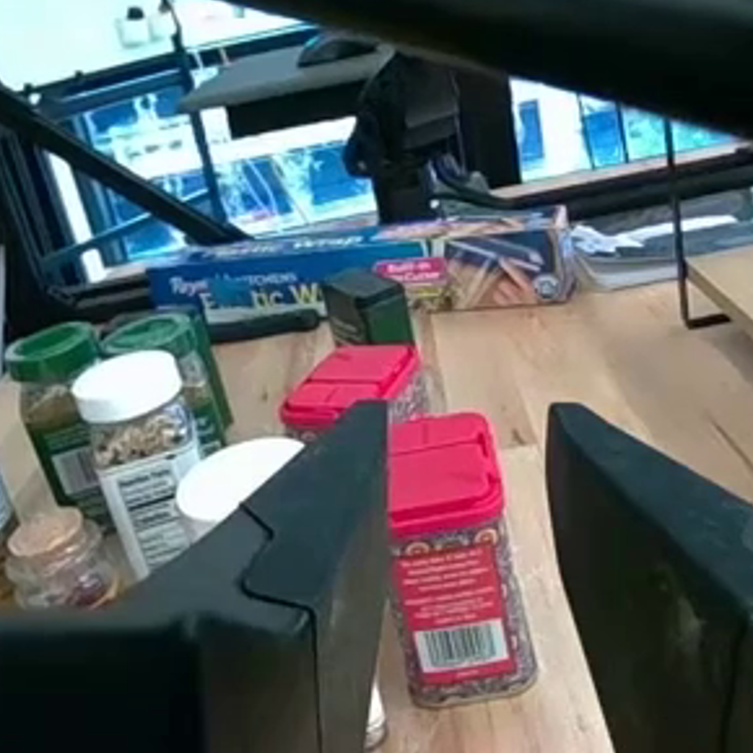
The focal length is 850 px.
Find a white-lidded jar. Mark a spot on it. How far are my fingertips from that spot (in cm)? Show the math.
Where the fingertips would meet: at (475, 437), depth ~ 10.9 cm
White-lidded jar: at (125, 390), depth ~ 34.4 cm
Ahead = object depth - fingertip depth = 34.4 - 10.9 = 23.5 cm
Right of the fingertips ~ -12.0 cm
Down from the fingertips ~ 2.1 cm
Straight-line distance = sqrt(ahead**2 + right**2 + down**2) = sqrt(23.5**2 + (-12.0)**2 + 2.1**2) = 26.5 cm
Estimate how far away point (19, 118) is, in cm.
71.9
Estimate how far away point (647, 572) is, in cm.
7.3
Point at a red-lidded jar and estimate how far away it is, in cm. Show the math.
Position in the image: (460, 611)
Edge pixels: (423, 418), (477, 699)
Size in pixels = sqrt((477 - 423)**2 + (699 - 418)**2) = 286 px
True size ~ 9.9 cm
Depth = focal length * true size / size in pixels = 850 * 9.9 / 286 = 29.4 cm
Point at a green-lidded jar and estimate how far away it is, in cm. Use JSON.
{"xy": [50, 354], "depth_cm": 40.8}
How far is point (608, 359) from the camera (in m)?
0.515
